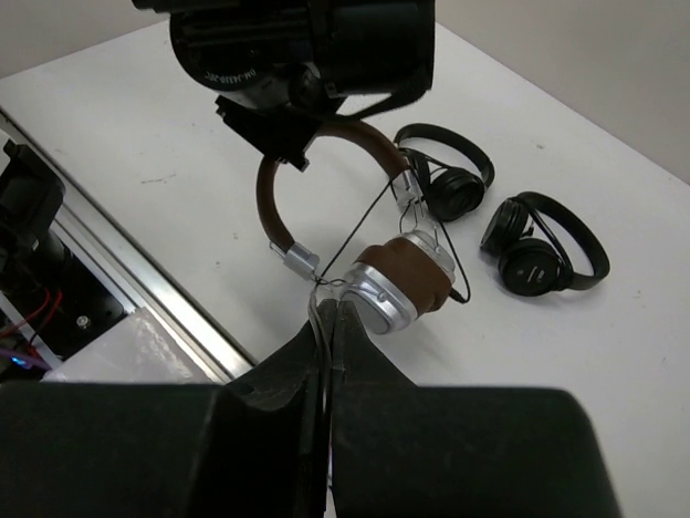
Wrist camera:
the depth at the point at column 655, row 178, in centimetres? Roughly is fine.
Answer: Around 70 cm.
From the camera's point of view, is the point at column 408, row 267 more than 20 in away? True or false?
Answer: false
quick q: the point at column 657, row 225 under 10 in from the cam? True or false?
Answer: false
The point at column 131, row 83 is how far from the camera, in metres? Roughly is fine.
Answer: Close to 0.61 m.
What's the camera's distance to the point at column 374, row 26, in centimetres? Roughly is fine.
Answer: That's 18 cm.
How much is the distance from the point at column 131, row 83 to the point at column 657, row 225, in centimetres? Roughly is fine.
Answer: About 80 cm apart.
